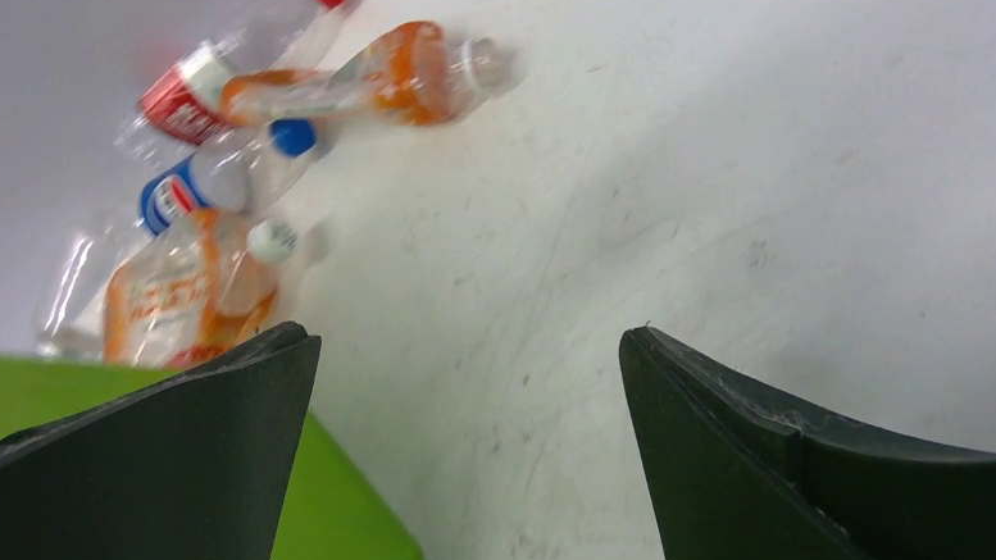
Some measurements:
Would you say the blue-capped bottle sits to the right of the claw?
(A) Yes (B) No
B
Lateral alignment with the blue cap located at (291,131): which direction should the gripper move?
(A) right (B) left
B
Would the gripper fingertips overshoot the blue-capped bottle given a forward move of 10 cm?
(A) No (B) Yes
A
